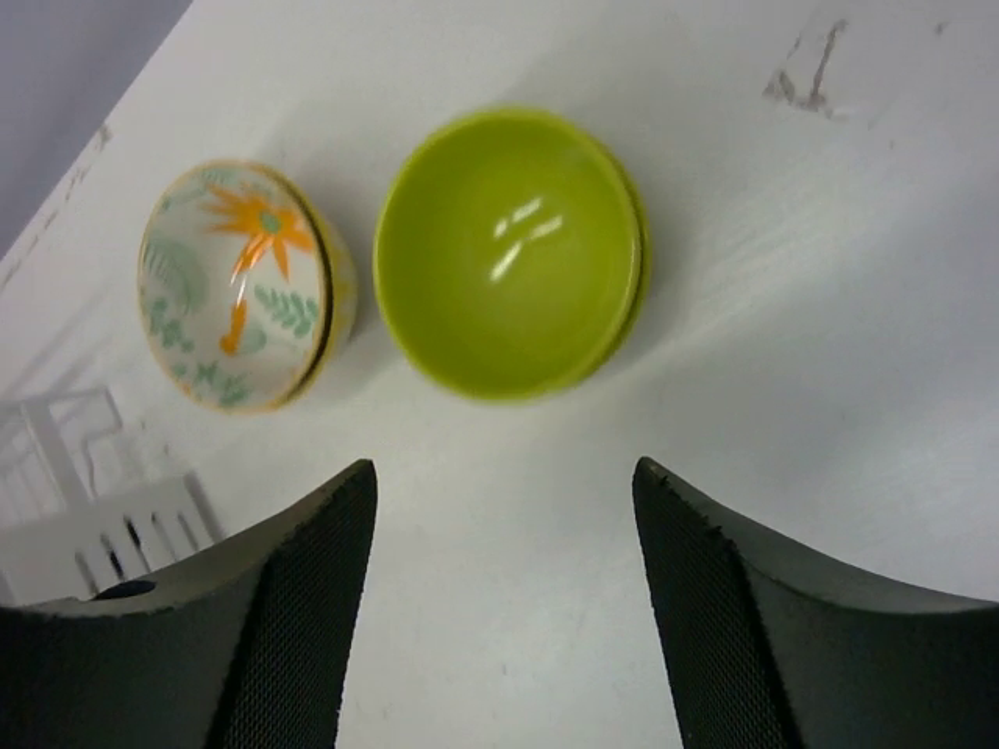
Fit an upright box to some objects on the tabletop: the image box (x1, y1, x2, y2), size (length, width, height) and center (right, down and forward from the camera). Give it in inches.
green bowl: [375, 108, 643, 399], [4.2, 4.2, 2.6], [0.5, -1.9, 10.4] in
white floral bowl: [137, 161, 357, 412], [4.6, 4.6, 2.5], [-4.7, -1.8, 12.9] in

